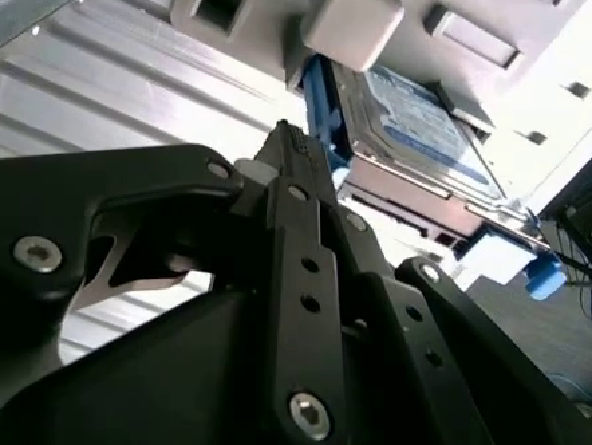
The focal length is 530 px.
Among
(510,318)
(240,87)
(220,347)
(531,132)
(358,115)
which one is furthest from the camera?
(510,318)

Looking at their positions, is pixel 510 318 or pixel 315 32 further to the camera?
pixel 510 318

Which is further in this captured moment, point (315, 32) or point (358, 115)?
point (358, 115)

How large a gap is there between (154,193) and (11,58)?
29.9 cm

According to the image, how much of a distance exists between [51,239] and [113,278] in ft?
0.095

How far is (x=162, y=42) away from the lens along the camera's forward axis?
32.6 cm

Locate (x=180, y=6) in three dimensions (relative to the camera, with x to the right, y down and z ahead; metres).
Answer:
(-0.070, -0.131, 0.310)

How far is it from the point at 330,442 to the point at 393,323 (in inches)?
1.25

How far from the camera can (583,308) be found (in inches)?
61.24

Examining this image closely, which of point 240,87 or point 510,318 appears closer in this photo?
point 240,87

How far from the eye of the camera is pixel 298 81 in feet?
0.978

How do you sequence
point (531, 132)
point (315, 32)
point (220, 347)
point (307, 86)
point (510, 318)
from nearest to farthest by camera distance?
point (220, 347) → point (315, 32) → point (307, 86) → point (531, 132) → point (510, 318)

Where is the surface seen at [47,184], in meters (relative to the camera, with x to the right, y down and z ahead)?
(-0.041, -0.006, 0.083)

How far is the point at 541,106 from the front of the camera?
14.24 inches

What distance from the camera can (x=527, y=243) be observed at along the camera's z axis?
23.1 centimetres

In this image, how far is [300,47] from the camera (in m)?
0.305

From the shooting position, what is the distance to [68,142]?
363 mm

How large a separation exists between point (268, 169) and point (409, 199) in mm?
95

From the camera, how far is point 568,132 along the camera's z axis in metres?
0.373

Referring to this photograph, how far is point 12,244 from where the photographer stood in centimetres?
7.0

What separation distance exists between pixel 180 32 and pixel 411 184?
0.630 feet

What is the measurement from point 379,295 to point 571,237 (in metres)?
1.281

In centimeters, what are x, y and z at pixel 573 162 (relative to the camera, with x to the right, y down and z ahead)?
(19.6, -4.3, 38.7)
